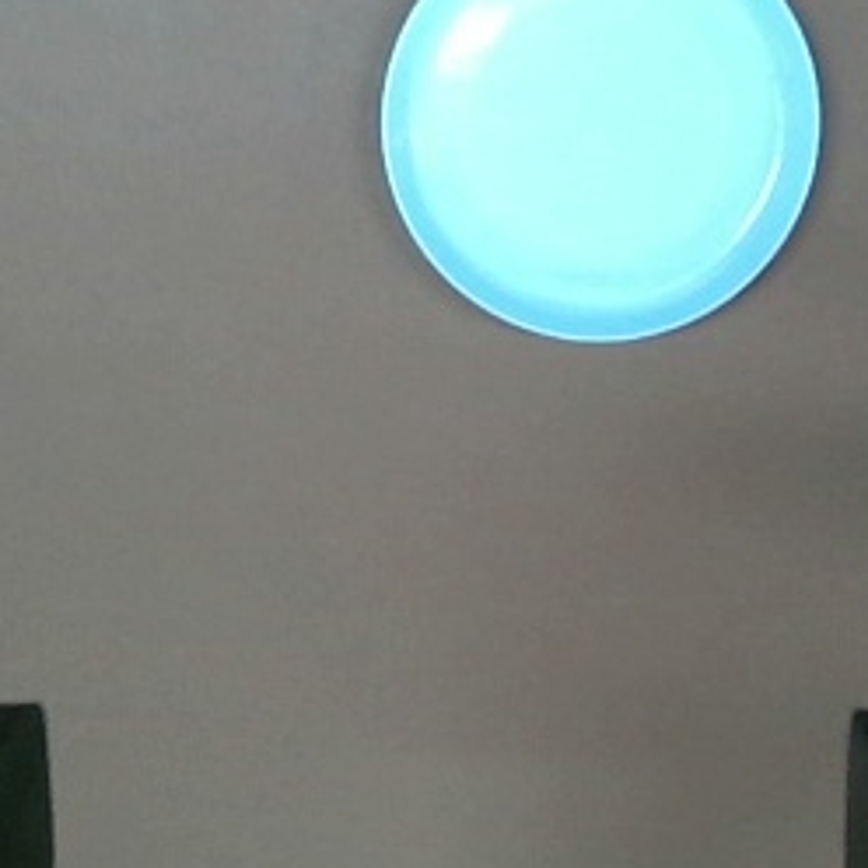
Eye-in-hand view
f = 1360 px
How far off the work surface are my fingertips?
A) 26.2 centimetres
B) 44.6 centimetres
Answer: B
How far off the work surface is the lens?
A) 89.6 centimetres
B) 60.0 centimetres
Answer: B
